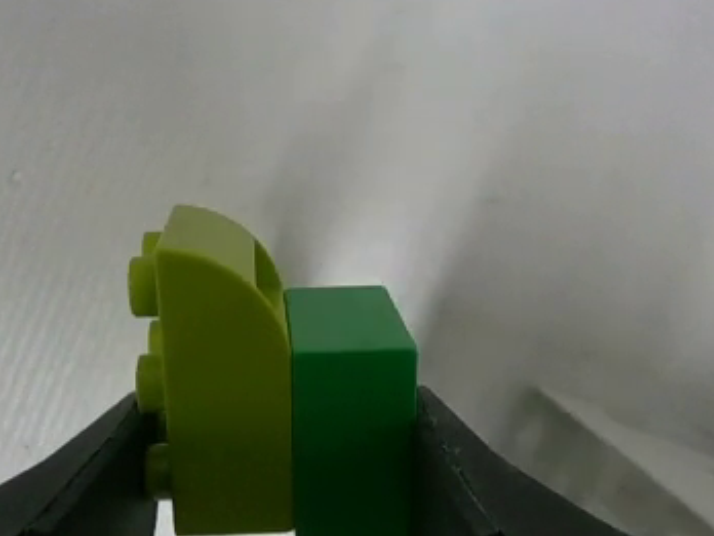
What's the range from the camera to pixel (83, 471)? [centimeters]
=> Approx. 10 cm
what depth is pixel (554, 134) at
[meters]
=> Approx. 0.21 m
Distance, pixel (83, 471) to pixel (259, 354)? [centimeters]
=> Approx. 3 cm
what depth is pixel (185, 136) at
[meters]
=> Approx. 0.19 m
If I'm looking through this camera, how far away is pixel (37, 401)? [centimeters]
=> Approx. 19 cm
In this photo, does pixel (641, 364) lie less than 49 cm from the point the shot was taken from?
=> Yes
